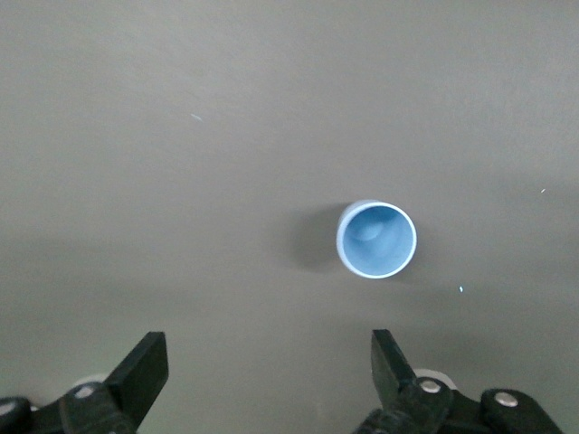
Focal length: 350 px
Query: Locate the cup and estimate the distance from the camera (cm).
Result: 376,240, 44.2 centimeters
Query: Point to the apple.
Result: No apple in view, so I can't say.
